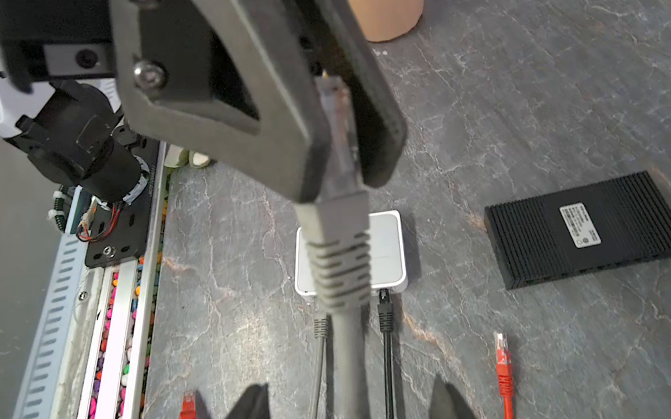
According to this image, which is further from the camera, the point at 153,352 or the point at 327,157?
the point at 153,352

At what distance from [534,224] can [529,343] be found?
93 mm

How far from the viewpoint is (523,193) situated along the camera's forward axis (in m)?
0.38

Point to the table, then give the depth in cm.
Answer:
(631, 28), 43.0 cm

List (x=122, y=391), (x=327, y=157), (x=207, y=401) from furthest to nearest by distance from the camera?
(x=122, y=391) > (x=207, y=401) > (x=327, y=157)

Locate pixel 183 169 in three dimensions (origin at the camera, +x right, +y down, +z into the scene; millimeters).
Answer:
(-192, -49, 502)

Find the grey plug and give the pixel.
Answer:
(337,210)

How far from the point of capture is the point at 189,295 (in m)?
0.42

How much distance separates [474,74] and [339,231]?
44.2 cm

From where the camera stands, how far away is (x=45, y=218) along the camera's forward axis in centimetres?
52.1

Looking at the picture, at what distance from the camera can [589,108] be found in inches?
15.74

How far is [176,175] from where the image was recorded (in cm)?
50.1

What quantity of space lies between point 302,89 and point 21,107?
39.7 cm

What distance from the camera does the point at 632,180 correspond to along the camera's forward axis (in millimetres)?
332

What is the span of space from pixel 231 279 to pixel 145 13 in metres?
0.35

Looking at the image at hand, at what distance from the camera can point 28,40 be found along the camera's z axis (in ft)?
0.35

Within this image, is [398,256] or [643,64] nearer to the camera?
[398,256]

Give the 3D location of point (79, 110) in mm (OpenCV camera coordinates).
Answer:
(-252, -93, 389)

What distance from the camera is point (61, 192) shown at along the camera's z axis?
520 mm
